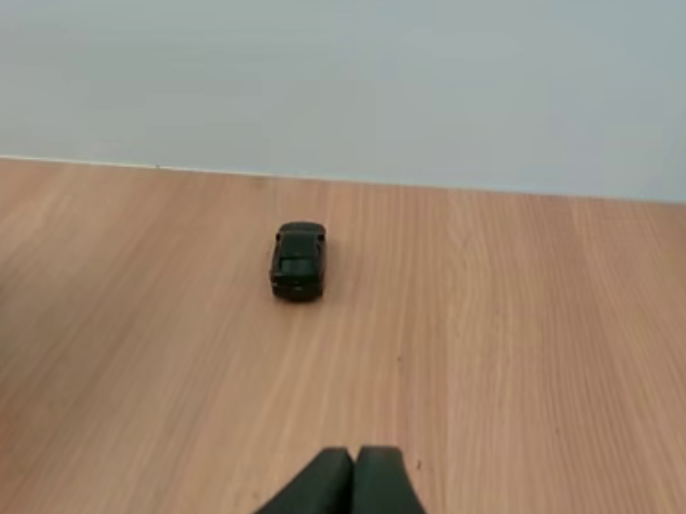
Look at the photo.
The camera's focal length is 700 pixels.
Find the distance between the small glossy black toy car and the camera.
About 37.6cm.

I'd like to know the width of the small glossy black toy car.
About 2.7cm.

